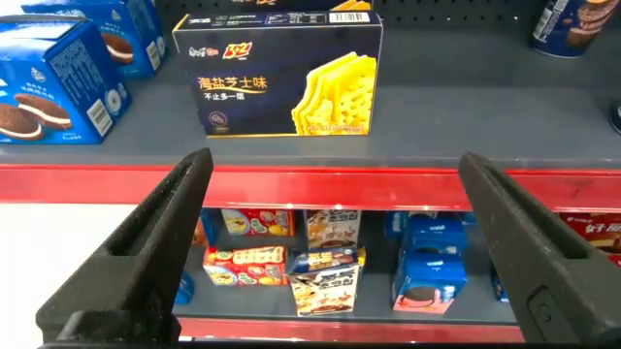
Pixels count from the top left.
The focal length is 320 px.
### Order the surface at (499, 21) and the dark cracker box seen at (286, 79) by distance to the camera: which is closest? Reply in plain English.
The surface at (499, 21) and the dark cracker box seen at (286, 79) differ in depth, and the closer of them is the dark cracker box seen at (286, 79).

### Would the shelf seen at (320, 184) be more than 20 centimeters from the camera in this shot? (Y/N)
Y.

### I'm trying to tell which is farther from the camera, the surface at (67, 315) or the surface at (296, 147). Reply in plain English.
Of the surface at (67, 315) and the surface at (296, 147), the one farther from the camera is the surface at (296, 147).

